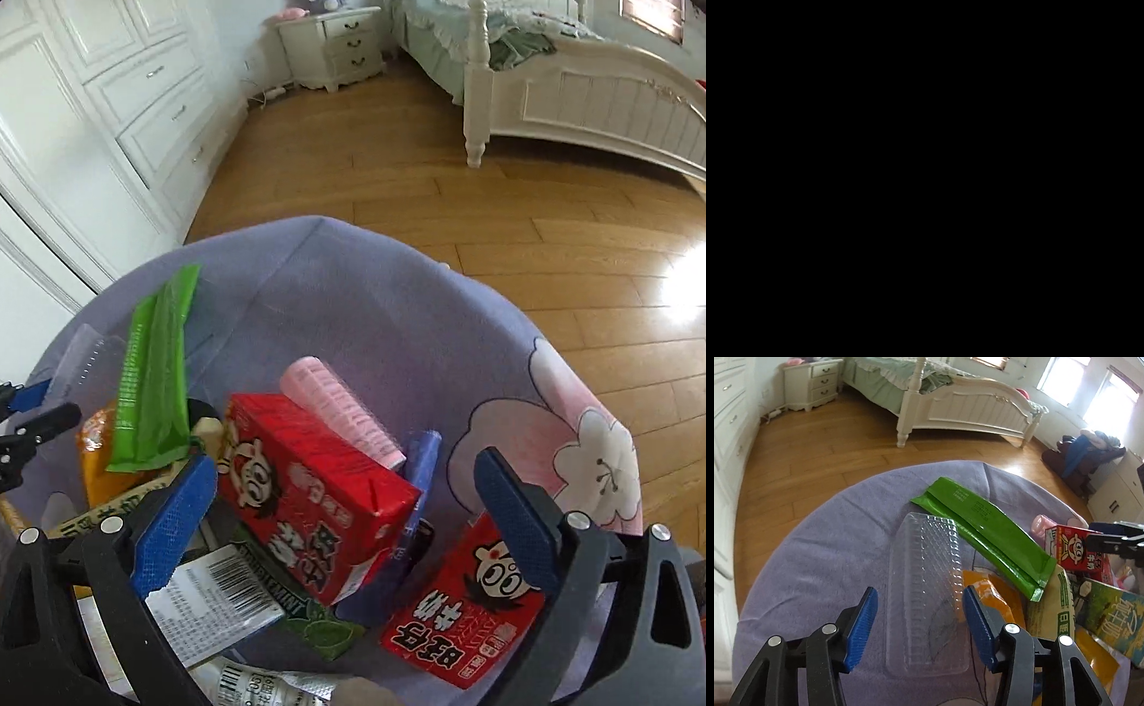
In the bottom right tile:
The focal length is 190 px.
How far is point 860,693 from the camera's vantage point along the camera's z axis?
8.6 centimetres

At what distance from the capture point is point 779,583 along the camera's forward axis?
0.110 m

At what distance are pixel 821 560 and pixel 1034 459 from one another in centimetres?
262.3

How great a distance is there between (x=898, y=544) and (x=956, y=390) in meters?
1.423

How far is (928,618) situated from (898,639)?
28mm

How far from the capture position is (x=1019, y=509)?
246mm

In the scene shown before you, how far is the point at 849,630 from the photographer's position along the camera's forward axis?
0.071 meters

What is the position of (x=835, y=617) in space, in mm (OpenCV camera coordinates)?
(-64, 58, 111)

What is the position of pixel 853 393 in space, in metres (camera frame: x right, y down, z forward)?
(-0.947, -1.855, 1.928)

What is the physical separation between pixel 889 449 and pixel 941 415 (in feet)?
1.555

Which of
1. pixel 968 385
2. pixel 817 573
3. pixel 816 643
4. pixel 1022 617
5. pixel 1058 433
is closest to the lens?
pixel 816 643

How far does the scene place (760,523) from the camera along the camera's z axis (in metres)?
0.664

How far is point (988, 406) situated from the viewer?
139.1 cm

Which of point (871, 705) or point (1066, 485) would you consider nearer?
point (871, 705)

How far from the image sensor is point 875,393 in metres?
1.330

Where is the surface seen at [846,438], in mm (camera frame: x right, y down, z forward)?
(-601, -709, 1230)

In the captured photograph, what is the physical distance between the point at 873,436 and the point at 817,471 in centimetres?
56.4

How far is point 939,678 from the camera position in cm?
11.0

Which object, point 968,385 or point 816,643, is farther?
point 968,385

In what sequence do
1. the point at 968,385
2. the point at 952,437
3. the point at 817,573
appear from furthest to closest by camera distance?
1. the point at 952,437
2. the point at 968,385
3. the point at 817,573

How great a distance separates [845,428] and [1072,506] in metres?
2.342

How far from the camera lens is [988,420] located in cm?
153.5

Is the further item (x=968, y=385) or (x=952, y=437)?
(x=952, y=437)
